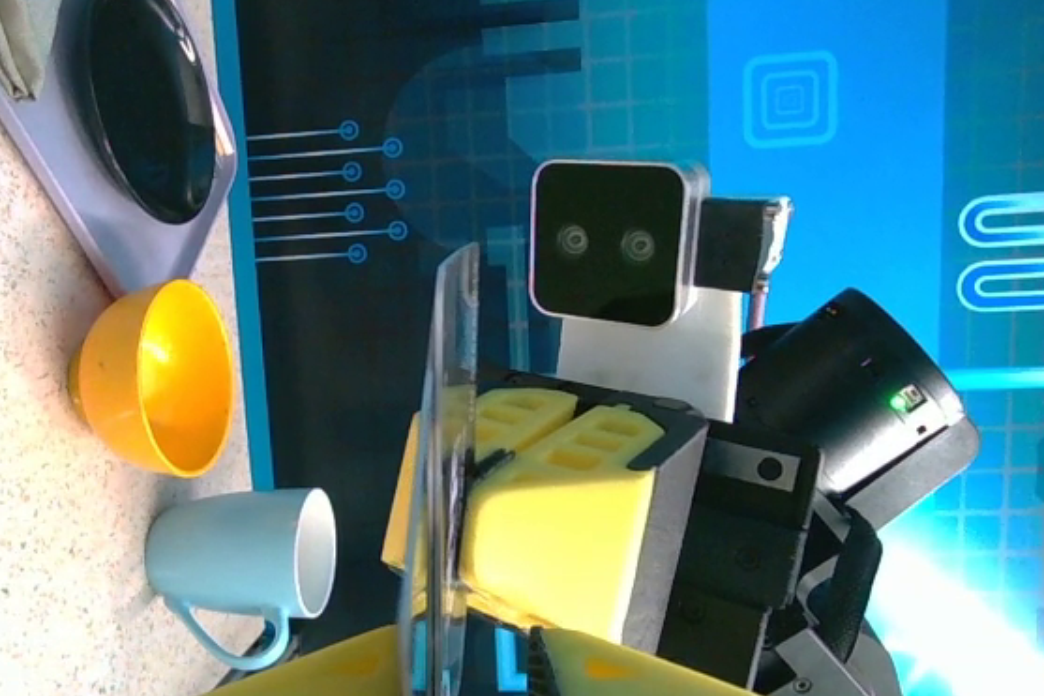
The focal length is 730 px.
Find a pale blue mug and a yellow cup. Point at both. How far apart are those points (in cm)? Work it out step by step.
Pale blue mug: pixel (240, 554), depth ≈ 44.5 cm
Yellow cup: pixel (175, 363), depth ≈ 44.3 cm
Gap across the image ≈ 12.3 cm
Depth gap = 44.5 - 44.3 = 0.2 cm
Total distance = √(gap across the image² + depth gap²) = √(12.3² + 0.2²) = 12.3 cm
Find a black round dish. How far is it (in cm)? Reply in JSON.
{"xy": [149, 113], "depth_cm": 45.5}
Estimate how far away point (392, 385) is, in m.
0.687
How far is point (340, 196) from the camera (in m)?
0.671
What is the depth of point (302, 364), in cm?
69.3
